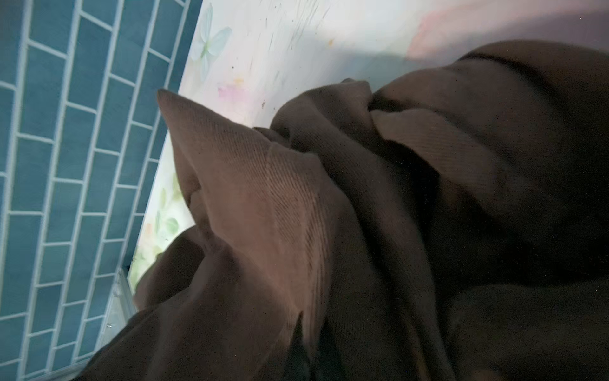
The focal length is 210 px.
- Report the depth value at the surface at <478, 42>. [mm]
- 128 mm.
- Where along the depth axis is the surface at <170, 16>, counting from the camera, in mm?
- 358 mm.
- Compute the norm of the vector from the surface at <478, 42> to the surface at <491, 112>. [mm]
- 73 mm.
- Which object, the surface at <434, 86> or the surface at <107, 327>, has more distance to the camera?
- The surface at <107, 327>.
- Estimate depth: the surface at <531, 112>. [mm]
- 83 mm.
- What's the z-distance of the surface at <491, 112> from the camera, in mm?
- 87 mm.
- From the camera, how far is the surface at <332, 100>, in mm?
- 122 mm.
- how far between the surface at <170, 16> and the surface at <434, 86>
[mm]
- 454 mm.
